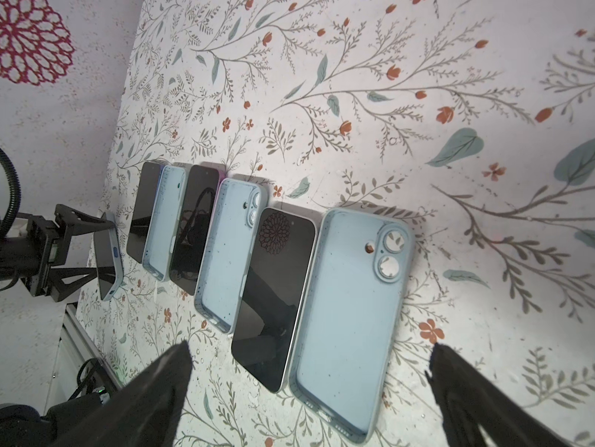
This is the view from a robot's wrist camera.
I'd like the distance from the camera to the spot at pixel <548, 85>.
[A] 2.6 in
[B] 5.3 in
B

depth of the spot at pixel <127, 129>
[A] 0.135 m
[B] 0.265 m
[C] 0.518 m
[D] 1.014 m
C

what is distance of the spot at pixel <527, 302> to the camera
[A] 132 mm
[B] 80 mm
A

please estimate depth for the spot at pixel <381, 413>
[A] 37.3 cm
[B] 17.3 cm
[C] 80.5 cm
B

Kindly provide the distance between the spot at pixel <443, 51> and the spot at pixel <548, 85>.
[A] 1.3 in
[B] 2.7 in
B

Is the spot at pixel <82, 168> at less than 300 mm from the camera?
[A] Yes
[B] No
B

